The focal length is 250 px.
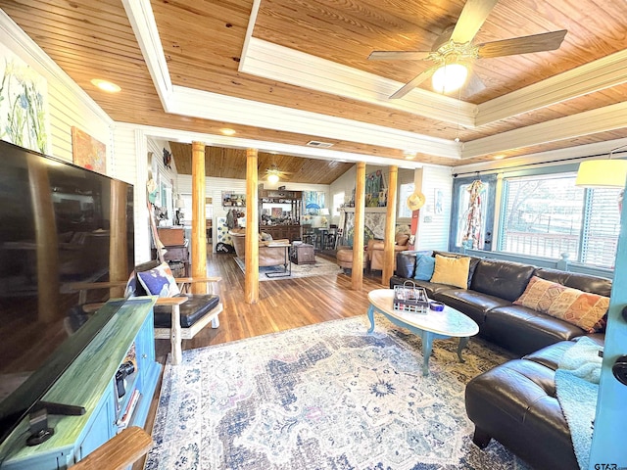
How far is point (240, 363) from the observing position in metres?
2.38

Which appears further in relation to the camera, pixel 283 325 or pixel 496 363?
pixel 283 325

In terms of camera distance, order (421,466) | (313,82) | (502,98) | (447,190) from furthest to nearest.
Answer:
(447,190)
(502,98)
(313,82)
(421,466)

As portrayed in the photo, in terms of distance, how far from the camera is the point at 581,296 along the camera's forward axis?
8.02 ft

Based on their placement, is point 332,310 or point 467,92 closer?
point 467,92

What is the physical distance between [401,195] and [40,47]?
23.1 feet

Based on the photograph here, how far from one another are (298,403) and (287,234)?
25.3 feet

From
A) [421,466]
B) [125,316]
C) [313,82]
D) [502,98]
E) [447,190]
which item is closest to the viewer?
[421,466]

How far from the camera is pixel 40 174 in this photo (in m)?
1.00

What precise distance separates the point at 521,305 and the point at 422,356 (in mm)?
1375

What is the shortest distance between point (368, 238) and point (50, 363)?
7.72 meters

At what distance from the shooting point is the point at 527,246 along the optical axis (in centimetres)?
428

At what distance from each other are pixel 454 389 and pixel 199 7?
3320 millimetres

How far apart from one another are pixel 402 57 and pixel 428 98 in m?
1.49

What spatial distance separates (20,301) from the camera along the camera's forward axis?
88 cm

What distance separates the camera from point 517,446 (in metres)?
1.36

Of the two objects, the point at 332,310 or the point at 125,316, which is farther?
the point at 332,310

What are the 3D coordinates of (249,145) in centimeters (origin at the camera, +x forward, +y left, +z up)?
(368, 93, 130)

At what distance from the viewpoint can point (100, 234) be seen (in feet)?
4.86

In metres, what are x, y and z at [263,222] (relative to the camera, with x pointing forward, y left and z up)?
(9.39, 1.87, 0.45)

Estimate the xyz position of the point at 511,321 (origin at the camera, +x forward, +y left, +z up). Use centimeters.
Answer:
(248, -194, -85)

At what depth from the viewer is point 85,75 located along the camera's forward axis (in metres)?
1.94

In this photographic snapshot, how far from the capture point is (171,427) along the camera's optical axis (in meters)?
1.69
